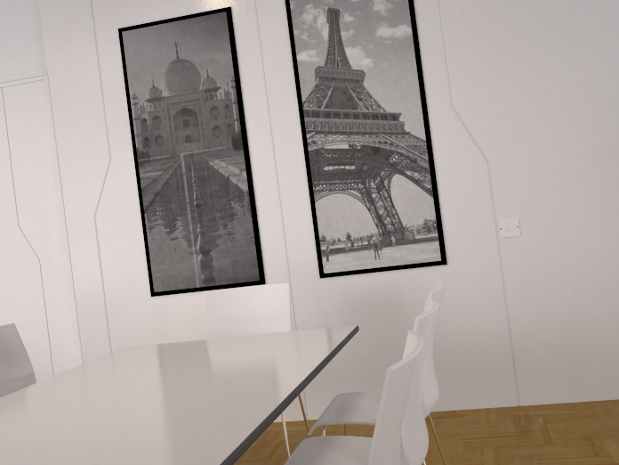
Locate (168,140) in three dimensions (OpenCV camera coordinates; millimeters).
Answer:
(-917, -599, 5099)

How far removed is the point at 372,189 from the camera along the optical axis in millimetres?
4833

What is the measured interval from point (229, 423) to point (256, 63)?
10.7 ft

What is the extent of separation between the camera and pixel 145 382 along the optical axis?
9.49ft

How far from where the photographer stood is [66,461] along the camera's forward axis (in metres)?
1.93

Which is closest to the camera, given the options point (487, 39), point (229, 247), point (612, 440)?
point (612, 440)

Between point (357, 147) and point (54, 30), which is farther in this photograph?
point (54, 30)

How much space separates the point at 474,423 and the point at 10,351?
251 cm

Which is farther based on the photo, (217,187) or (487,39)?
(217,187)

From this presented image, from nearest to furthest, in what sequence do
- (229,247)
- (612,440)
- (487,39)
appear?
(612,440) < (487,39) < (229,247)

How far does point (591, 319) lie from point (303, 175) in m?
1.91

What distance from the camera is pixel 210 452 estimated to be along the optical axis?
186cm

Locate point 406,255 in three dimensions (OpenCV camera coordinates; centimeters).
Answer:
(59, 14, 480)

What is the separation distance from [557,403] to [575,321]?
1.63ft

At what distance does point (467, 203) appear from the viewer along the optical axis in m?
4.74

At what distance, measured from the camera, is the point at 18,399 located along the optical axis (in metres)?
2.86

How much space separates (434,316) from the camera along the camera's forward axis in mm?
2395

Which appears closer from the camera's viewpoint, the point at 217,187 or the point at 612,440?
the point at 612,440

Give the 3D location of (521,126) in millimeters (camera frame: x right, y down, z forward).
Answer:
(1246, -620, 4651)

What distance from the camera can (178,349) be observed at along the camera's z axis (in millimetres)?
3652

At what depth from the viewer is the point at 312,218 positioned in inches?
194

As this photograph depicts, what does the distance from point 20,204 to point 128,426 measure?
373 centimetres

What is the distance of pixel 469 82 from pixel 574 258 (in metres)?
1.20
